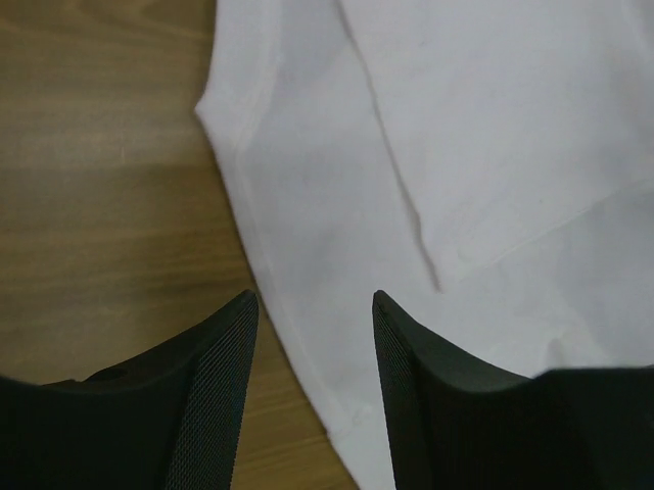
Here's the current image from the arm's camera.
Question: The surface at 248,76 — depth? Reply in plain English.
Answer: Relative to the camera, the surface at 248,76 sits at a depth of 19 centimetres.

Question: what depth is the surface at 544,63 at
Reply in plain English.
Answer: The estimated depth of the surface at 544,63 from the camera is 23 centimetres.

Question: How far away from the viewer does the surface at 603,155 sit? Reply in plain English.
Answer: The surface at 603,155 has a depth from the camera of 26 centimetres.

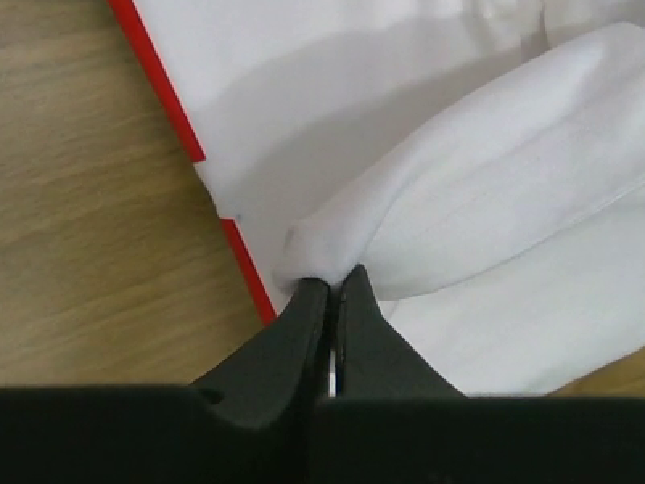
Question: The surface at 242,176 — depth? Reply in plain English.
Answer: Relative to the camera, the surface at 242,176 sits at a depth of 20 centimetres.

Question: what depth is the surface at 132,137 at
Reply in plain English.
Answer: The estimated depth of the surface at 132,137 from the camera is 19 centimetres.

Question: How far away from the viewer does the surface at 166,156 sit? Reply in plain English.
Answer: The surface at 166,156 has a depth from the camera of 20 centimetres.

